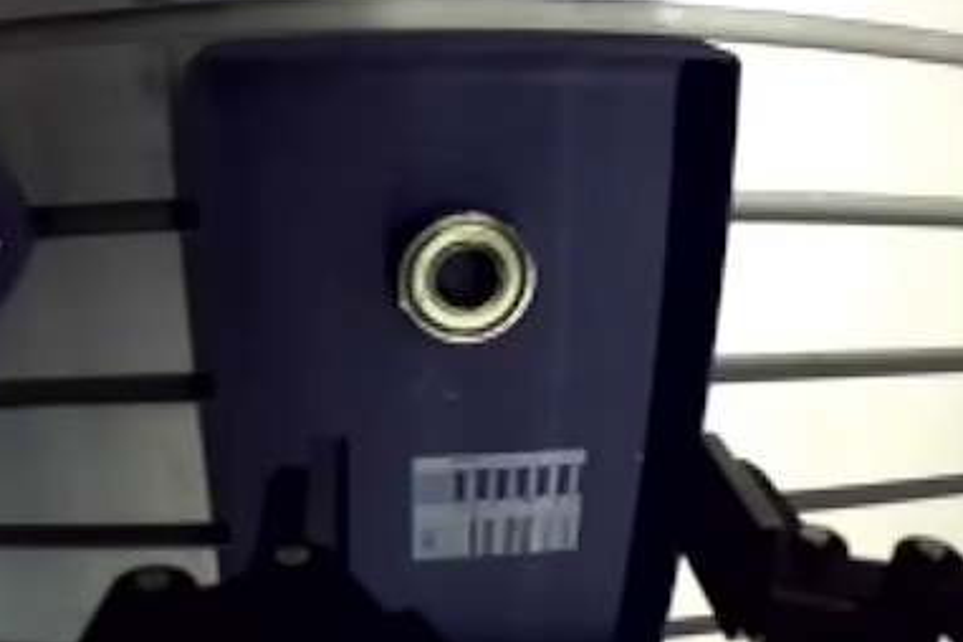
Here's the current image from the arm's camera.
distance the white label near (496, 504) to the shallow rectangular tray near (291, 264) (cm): 9.4
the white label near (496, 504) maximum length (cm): 5.1
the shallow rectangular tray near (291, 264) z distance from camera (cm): 24.6
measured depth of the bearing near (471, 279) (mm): 247
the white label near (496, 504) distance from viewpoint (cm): 28.0
